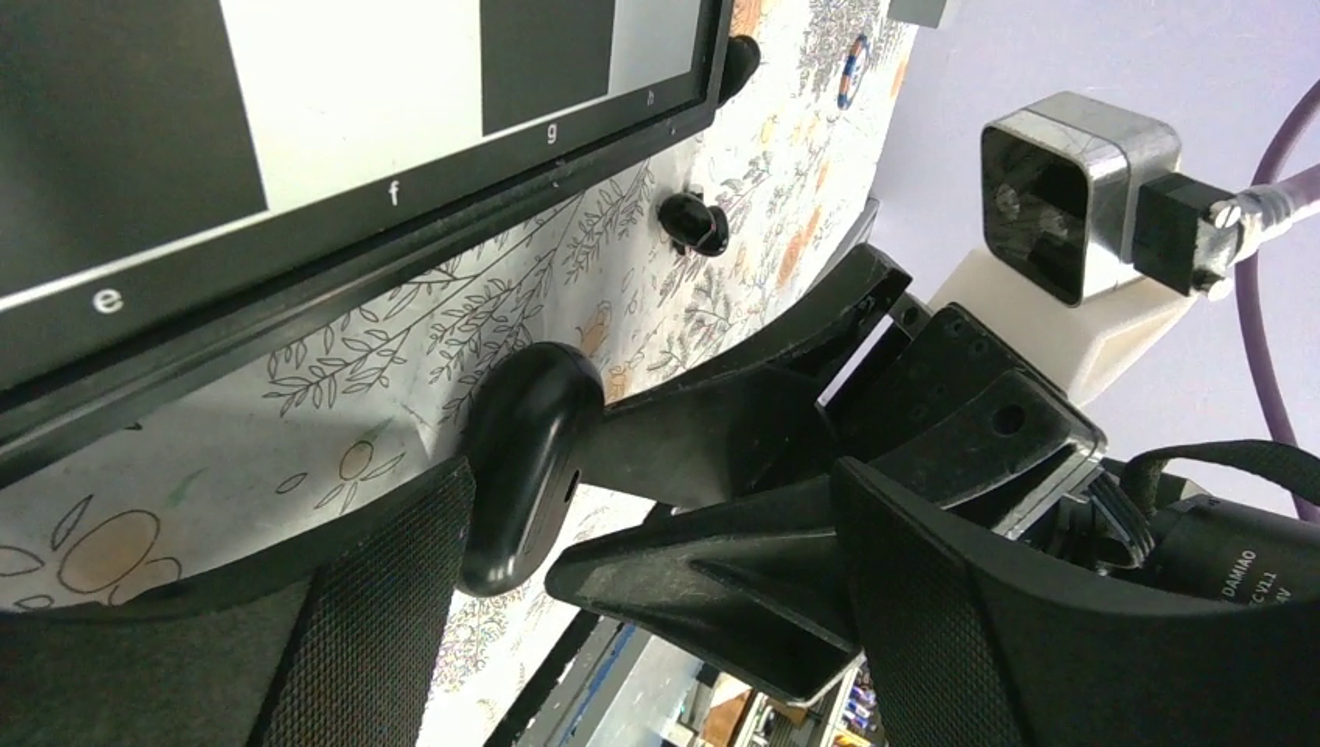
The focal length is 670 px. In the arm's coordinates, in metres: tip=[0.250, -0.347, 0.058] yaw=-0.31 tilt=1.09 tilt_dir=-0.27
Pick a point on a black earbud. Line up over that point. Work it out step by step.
Black earbud: at (695, 221)
Where the gripper would land: (498, 397)
Offset right in the picture ≈ 0.093 m
Offset up in the picture ≈ -0.005 m, ignoring height (the point only appears above the landing spot because of the viewpoint)
Picture right, in the arm's axes = (cos(yaw), sin(yaw)) = (cos(-0.31), sin(-0.31)) = (0.952, -0.305)
Picture up, in the arm's axes = (-sin(yaw), cos(yaw)) = (0.305, 0.952)
Move = offset right × picture right + offset up × picture up = 0.093 × (0.952, -0.305) + (-0.005) × (0.305, 0.952) = (0.087, -0.033) m
Goal = tip + move = (0.250, -0.347) + (0.087, -0.033) = (0.337, -0.380) m
Distance to move = √(0.087² + (-0.033)²) = 0.093 m
Lined up before the move (within 0.02 m)? 0.093 ≥ 0.02, so no
